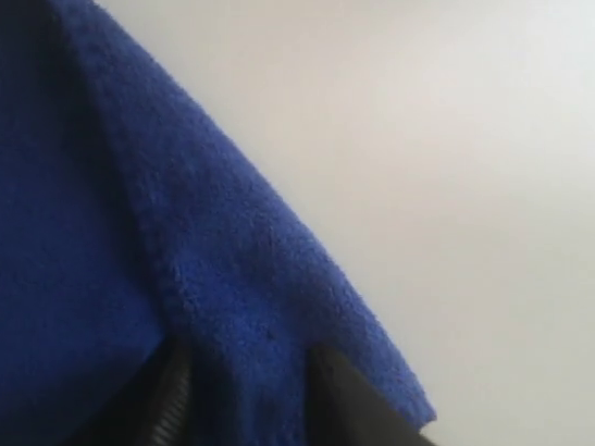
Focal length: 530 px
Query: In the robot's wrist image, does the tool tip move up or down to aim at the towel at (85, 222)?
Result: Up.
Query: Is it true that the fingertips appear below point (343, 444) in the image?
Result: Nope.
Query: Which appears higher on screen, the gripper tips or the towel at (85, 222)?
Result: The towel at (85, 222).
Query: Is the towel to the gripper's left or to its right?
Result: Left.
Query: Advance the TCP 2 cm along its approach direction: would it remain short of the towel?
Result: Nope.
